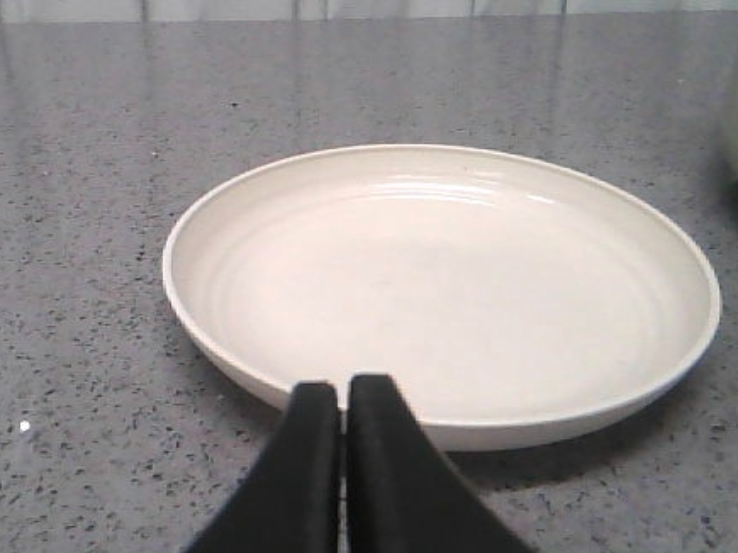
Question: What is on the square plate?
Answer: Nothing; the plate is round.

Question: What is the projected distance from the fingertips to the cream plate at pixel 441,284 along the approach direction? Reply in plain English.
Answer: 191 millimeters from the fingertips.

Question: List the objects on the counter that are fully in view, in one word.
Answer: Plate

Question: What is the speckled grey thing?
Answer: A countertop or table surface.

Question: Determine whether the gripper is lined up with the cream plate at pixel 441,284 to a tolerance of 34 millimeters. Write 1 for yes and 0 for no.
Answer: 0

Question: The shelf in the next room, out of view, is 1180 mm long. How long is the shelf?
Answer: The shelf is 1180 mm long.

